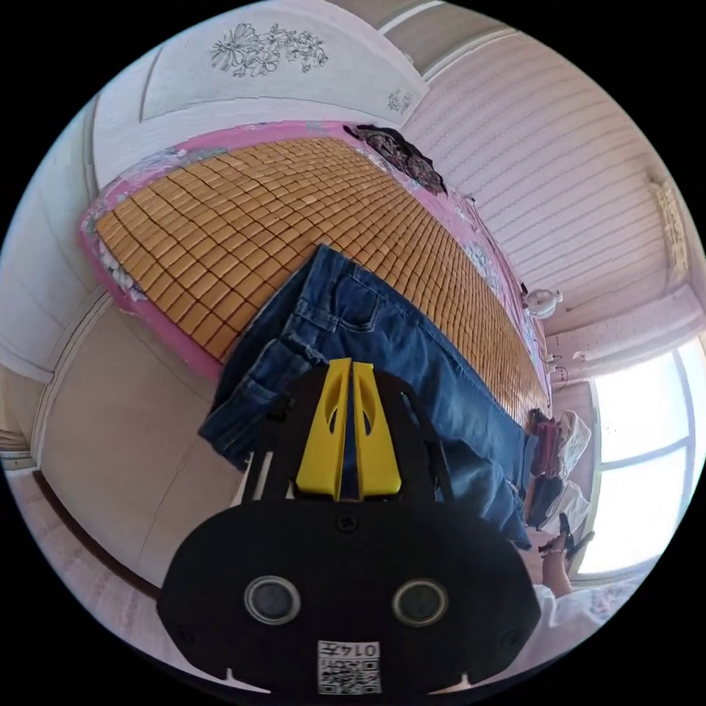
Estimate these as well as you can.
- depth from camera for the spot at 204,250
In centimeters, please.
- The camera is 20.7 cm from the spot at 204,250.
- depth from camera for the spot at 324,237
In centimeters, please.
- The camera is 31.8 cm from the spot at 324,237.
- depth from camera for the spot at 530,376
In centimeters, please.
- The camera is 81.5 cm from the spot at 530,376.
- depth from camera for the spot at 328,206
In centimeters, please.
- The camera is 34.8 cm from the spot at 328,206.
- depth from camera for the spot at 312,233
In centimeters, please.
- The camera is 30.6 cm from the spot at 312,233.
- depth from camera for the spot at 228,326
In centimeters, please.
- The camera is 21.0 cm from the spot at 228,326.
